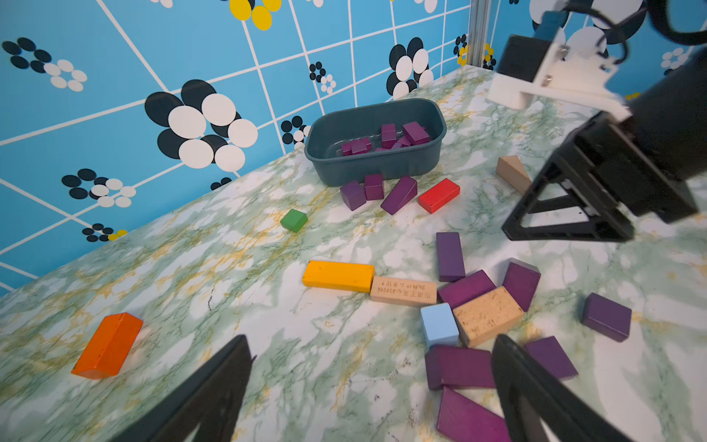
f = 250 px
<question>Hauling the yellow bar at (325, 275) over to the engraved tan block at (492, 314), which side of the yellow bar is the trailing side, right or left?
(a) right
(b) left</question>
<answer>(b) left</answer>
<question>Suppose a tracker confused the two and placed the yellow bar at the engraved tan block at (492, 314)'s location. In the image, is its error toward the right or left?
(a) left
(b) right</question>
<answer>(b) right</answer>
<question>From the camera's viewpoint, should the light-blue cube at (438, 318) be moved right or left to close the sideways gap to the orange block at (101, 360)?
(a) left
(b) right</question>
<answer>(a) left</answer>
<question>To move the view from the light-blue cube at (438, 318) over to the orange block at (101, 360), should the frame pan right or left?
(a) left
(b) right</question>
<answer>(a) left</answer>
